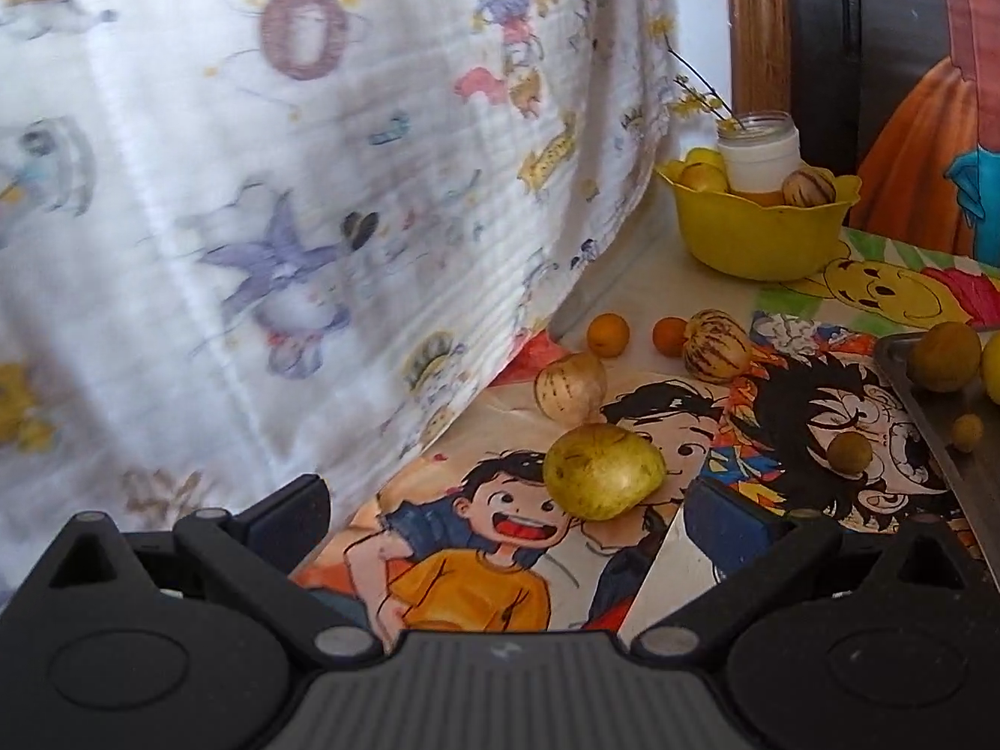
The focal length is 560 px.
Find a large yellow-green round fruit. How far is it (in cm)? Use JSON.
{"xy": [603, 471], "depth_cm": 26.8}
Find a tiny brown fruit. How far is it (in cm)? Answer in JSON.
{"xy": [966, 430], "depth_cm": 27.9}
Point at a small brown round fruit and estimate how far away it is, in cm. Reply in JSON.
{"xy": [848, 451], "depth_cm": 28.8}
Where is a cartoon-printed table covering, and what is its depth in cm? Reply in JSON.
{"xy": [471, 566], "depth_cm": 27.1}
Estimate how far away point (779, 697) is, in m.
0.045
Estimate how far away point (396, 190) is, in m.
0.211
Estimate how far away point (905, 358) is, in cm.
38.0
